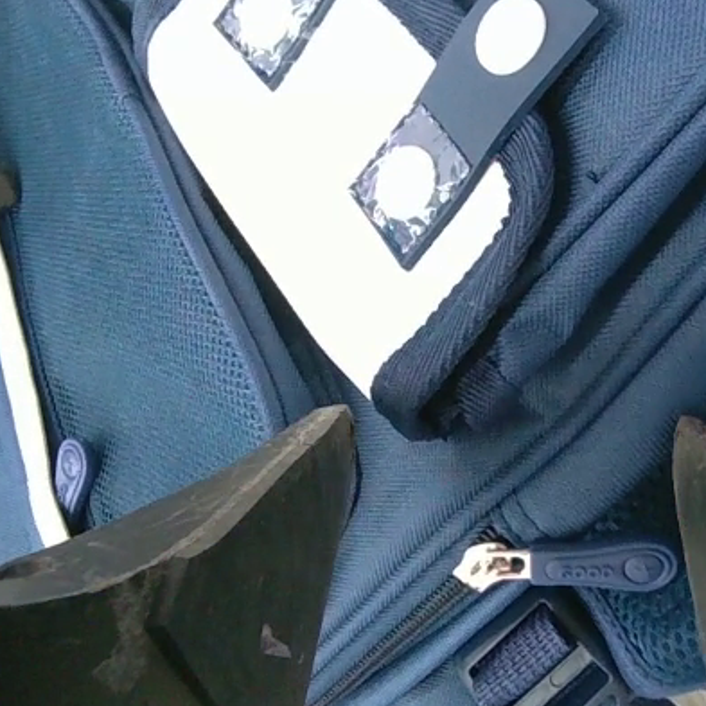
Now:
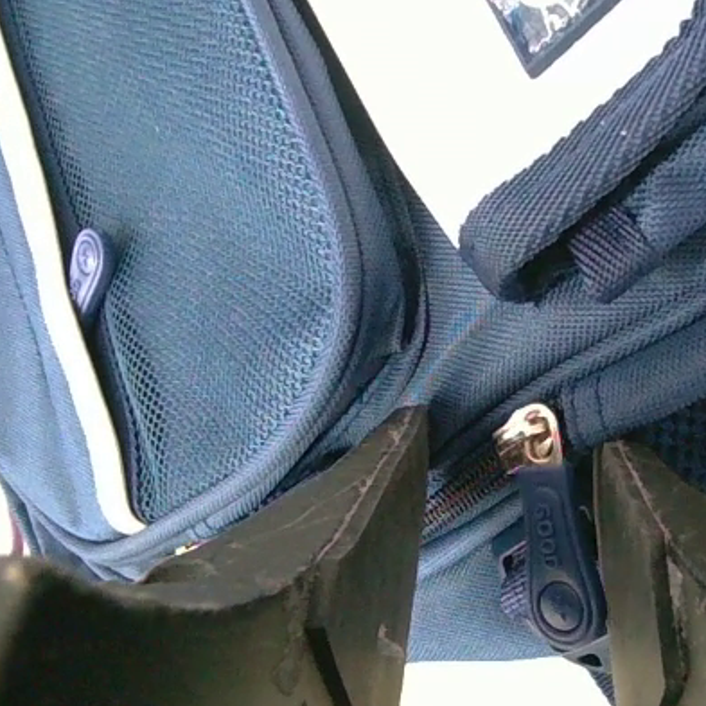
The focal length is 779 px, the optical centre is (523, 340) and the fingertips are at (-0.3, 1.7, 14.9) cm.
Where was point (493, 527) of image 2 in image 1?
[455, 640]
